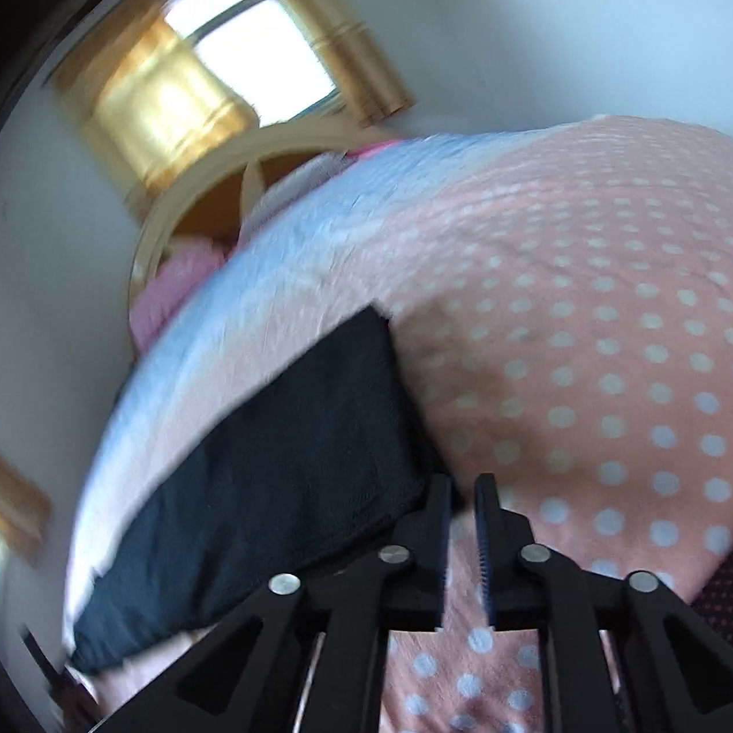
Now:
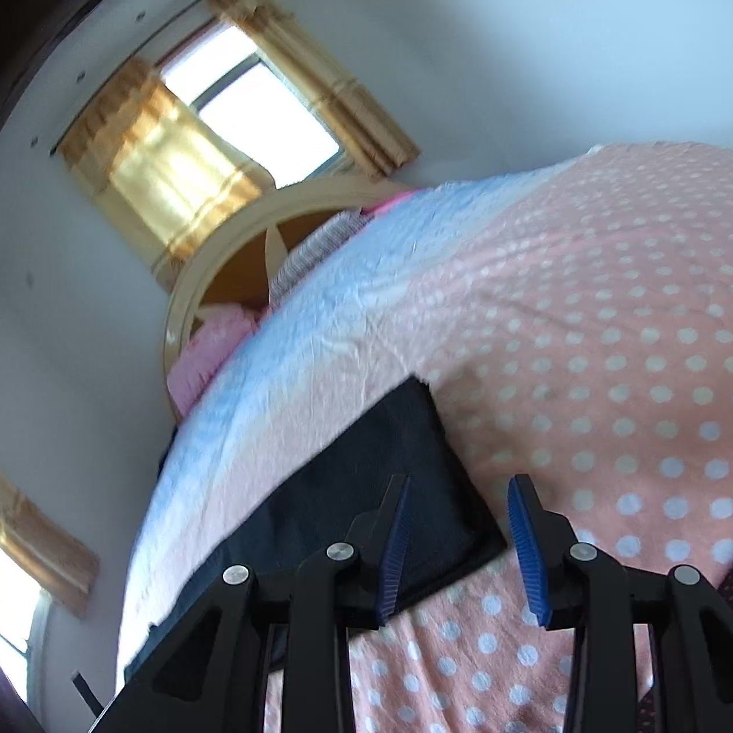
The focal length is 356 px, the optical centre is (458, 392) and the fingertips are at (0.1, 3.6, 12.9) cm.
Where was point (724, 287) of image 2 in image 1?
[729, 258]
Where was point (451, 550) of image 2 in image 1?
[391, 501]
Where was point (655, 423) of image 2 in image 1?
[647, 384]
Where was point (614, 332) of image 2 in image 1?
[606, 281]
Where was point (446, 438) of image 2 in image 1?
[401, 376]
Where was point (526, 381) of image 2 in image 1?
[502, 321]
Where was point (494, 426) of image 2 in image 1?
[461, 367]
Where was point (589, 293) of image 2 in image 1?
[581, 240]
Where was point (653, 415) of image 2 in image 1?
[646, 375]
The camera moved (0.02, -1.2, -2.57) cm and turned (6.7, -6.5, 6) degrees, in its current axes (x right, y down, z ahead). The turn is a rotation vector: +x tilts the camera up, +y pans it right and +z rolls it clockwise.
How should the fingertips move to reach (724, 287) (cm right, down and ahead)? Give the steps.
In image 1: (729, 258)
Lens distortion: too large to triangulate
Estimated depth ~ 16.0 cm
Right of the camera ~ 15.8 cm
Down from the camera ~ -6.2 cm
Offset = (right, down, depth) - fingertips = (15.8, -6.2, 16.0) - (0.1, 3.6, 12.9) = (15.7, -9.8, 3.1) cm
Between the fingers? no
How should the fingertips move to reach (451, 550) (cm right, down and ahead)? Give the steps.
In image 1: (391, 501)
Lens distortion: small
Corrected for the turn = (391, 501) rotated by (-6.7, 6.5, -6) degrees = (444, 551)
Parallax in x = 444 - 451 = -7 px, too small to triangulate
Estimated depth ~ 15.2 cm
Right of the camera ~ -0.3 cm
Down from the camera ~ 7.3 cm
Offset = (right, down, depth) - fingertips = (-0.3, 7.3, 15.2) - (0.1, 3.6, 12.9) = (-0.4, 3.7, 2.3) cm
Between the fingers? no
